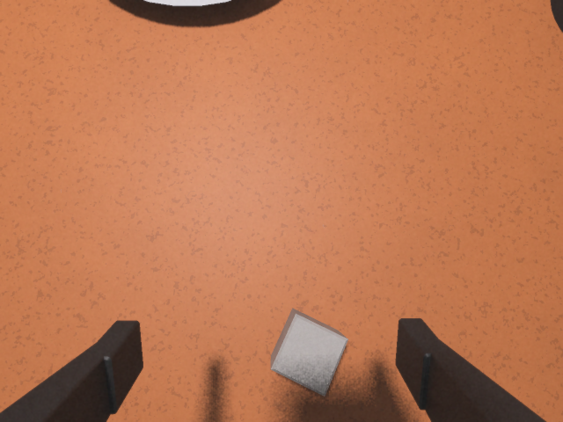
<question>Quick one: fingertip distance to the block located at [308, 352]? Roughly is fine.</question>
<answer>7 centimetres.</answer>
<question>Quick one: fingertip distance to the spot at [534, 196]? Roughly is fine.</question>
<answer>21 centimetres.</answer>
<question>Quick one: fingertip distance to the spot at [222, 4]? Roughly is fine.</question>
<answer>23 centimetres.</answer>
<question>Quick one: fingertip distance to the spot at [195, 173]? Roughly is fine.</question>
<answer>14 centimetres.</answer>
